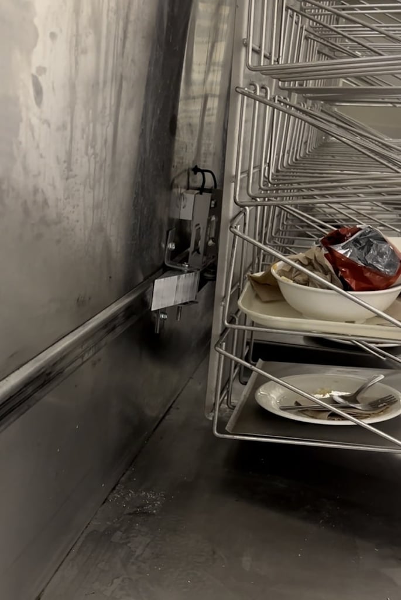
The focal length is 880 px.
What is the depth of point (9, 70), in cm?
91.8
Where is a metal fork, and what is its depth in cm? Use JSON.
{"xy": [347, 406], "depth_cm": 133.5}
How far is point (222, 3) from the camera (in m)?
1.459
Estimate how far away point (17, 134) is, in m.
0.941
